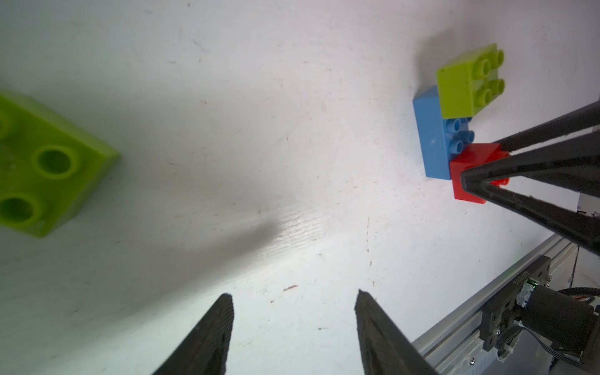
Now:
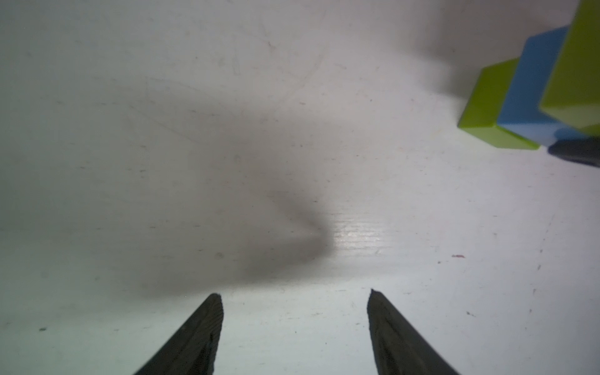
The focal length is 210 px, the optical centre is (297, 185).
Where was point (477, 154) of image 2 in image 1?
[274, 192]
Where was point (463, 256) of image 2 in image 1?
[296, 285]
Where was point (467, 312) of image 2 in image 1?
[319, 328]
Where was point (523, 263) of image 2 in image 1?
[356, 266]
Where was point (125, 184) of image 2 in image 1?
out of view
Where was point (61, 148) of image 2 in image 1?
out of view
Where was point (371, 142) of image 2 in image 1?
[131, 221]
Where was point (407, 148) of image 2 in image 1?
[184, 212]
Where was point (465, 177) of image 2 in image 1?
[269, 217]
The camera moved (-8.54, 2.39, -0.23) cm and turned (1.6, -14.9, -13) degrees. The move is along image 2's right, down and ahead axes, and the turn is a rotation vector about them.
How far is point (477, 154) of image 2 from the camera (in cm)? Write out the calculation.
Match in image 1: (274, 192)
Lens distortion: small
With the camera's turn undone = (274, 192) rotated by (-1.6, 14.9, 13) degrees = (327, 199)
Parallax in x = 327 − 477 = -150 px
Pixels from centre = 327 − 297 = 30 px
Depth = (focal length × move right − pixels from centre × move ahead) ÷ parallax = (210 × (-8.54) − 30 × (-0.23)) ÷ (-150) = (-1793.4 − (-6.9)) ÷ (-150) = -1786.5 ÷ (-150) = 11.9 cm
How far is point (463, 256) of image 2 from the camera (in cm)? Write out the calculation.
Match in image 1: (296, 285)
Lens distortion: small
With the camera's turn undone = (296, 285) rotated by (-1.6, 14.9, 13) degrees = (327, 298)
Parallax in x = 327 − 463 = -136 px
Pixels from centre = 327 − 297 = 30 px
Depth = (focal length × move right − pixels from centre × move ahead) ÷ parallax = (210 × (-8.54) − 30 × (-0.23)) ÷ (-136) = (-1793.4 − (-6.9)) ÷ (-136) = -1786.5 ÷ (-136) = 13.1 cm
